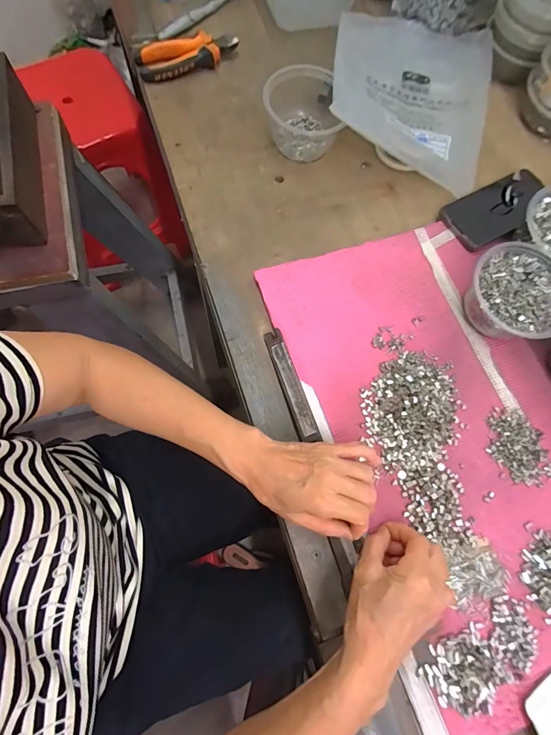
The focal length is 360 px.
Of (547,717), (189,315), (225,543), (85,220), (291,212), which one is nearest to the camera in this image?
(547,717)

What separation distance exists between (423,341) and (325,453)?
196 mm

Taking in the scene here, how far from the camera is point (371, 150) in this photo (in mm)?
541

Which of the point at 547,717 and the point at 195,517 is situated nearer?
the point at 547,717

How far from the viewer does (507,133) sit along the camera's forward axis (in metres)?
0.57

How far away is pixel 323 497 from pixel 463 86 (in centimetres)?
59.9

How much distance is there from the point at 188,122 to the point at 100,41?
110.6 centimetres

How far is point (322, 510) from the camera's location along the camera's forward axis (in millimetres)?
316

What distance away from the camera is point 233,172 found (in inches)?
19.87

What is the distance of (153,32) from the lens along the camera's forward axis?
1.789ft

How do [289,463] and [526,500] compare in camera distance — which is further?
[526,500]

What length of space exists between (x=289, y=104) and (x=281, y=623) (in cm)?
68.4

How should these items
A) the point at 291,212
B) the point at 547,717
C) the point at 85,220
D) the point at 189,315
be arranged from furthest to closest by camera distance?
the point at 189,315, the point at 85,220, the point at 291,212, the point at 547,717

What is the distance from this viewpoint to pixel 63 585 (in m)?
0.27

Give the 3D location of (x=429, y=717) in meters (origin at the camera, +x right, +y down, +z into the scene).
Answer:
(0.141, 0.321, 0.330)

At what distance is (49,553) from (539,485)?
473mm

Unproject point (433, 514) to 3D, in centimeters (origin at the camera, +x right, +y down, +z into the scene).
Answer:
(16.5, 15.4, 38.2)

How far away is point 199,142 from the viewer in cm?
50.8

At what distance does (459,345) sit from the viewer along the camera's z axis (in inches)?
17.53

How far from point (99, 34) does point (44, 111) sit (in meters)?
1.01

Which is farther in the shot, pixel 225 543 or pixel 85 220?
pixel 85 220

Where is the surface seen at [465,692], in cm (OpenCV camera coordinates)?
(17.5, 30.1, 33.4)

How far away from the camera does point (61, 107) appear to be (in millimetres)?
839
